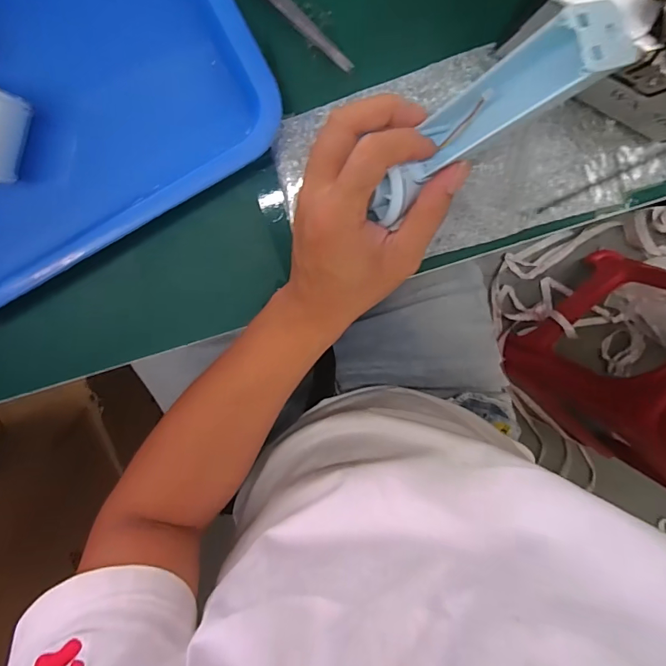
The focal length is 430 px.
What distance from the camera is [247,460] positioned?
33.4 centimetres

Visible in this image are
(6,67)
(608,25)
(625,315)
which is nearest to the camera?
(608,25)

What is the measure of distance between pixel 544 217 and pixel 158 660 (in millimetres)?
359

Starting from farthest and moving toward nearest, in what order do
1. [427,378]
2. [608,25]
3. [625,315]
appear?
1. [625,315]
2. [427,378]
3. [608,25]

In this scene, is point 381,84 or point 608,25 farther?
point 381,84

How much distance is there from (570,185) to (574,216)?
0.02 m

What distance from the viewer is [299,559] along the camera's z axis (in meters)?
0.28

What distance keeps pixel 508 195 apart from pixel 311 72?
0.16 meters

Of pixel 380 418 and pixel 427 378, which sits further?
pixel 427 378

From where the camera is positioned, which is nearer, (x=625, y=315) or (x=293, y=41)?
(x=293, y=41)

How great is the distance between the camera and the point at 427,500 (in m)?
0.32

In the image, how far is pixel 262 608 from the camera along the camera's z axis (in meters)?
0.25

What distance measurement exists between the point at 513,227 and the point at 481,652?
24.0 centimetres

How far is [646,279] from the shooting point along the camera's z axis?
89.2 centimetres

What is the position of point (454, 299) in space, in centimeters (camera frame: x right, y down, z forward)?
(12.6, -4.0, 48.0)

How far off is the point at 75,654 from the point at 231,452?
0.13 metres

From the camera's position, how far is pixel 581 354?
3.652 ft

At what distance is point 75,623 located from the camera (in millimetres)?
251

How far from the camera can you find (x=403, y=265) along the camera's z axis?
0.25 metres

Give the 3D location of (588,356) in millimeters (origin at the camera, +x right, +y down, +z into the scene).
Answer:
(588, 45, 1107)

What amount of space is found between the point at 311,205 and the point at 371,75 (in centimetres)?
12.0

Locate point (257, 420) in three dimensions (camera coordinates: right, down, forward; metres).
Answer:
(-0.056, 0.060, 0.309)

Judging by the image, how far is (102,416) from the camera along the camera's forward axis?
2.213 feet
